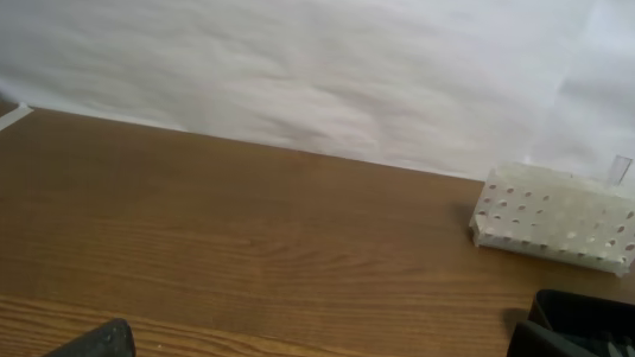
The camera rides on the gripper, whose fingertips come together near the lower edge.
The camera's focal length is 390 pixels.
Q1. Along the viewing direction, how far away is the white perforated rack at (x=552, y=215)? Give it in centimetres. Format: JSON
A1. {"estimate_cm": 45.1}

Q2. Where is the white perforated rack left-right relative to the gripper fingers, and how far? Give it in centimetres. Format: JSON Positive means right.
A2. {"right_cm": 25.5}

